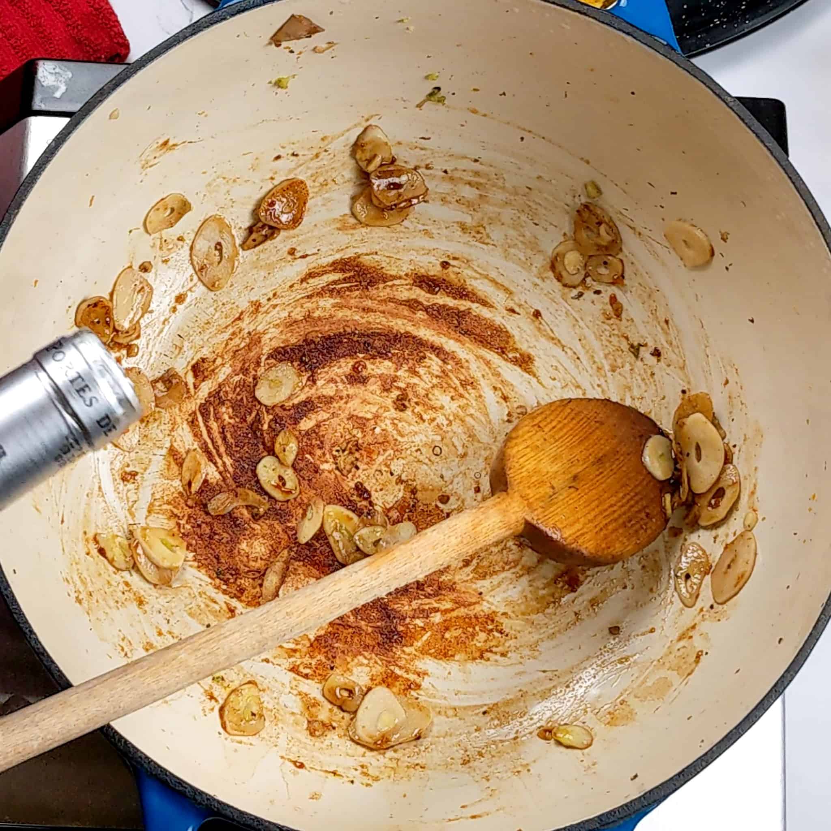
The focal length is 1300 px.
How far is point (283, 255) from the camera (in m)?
0.448
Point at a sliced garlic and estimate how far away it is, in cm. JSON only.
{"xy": [700, 451], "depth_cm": 41.5}
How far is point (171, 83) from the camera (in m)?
0.380
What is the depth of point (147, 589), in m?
0.417
